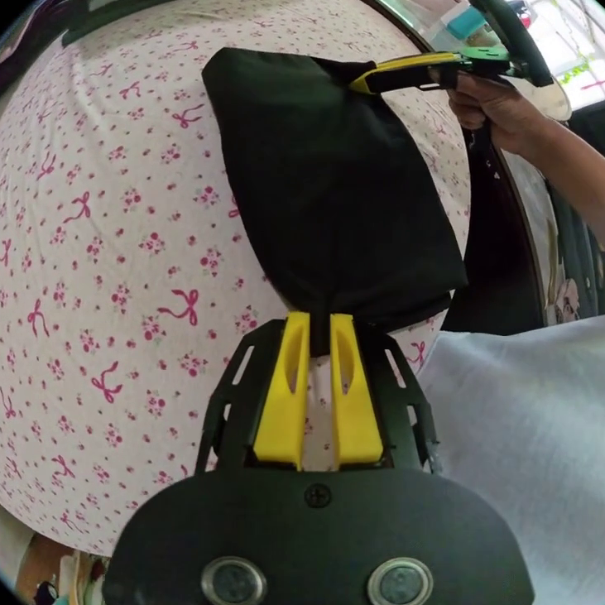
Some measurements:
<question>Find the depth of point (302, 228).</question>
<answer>roughly 16.8 cm</answer>
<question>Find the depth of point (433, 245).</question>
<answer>roughly 19.2 cm</answer>
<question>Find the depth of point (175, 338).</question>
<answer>roughly 15.5 cm</answer>
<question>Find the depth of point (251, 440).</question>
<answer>roughly 6.2 cm</answer>
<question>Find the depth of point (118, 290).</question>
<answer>roughly 14.4 cm</answer>
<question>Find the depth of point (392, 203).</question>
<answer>roughly 18.4 cm</answer>
